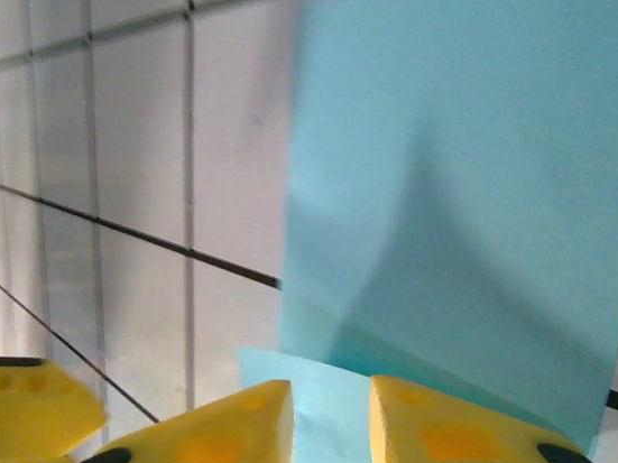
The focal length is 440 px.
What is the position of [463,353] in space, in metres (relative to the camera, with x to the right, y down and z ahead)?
(0.041, 0.032, 0.114)

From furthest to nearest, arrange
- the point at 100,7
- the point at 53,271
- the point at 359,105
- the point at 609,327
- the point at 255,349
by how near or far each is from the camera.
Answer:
the point at 53,271
the point at 100,7
the point at 255,349
the point at 359,105
the point at 609,327

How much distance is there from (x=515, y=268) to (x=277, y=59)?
10.0cm

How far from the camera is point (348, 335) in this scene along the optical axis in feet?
0.461

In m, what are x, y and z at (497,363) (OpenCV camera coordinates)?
(0.047, 0.033, 0.108)

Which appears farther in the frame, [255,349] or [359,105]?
[255,349]

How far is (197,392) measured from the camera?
20.7cm

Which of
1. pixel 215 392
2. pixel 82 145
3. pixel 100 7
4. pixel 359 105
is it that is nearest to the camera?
pixel 359 105

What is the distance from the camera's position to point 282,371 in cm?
16.4

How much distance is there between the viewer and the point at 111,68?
0.231 m

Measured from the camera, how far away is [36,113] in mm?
315

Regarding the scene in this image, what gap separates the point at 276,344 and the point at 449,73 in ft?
0.358

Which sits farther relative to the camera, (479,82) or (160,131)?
(160,131)

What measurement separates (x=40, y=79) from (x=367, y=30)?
0.270 m

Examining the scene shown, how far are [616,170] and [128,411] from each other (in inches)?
10.69

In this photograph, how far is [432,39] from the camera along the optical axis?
0.112 meters

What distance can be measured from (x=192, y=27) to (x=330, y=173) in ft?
0.306

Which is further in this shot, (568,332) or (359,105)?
(359,105)

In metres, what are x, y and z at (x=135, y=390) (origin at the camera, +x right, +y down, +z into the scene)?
(-0.099, 0.091, 0.253)

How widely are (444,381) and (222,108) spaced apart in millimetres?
125

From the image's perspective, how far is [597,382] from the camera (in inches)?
3.69

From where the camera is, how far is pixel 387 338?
0.428 ft

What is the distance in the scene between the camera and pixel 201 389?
0.204 metres
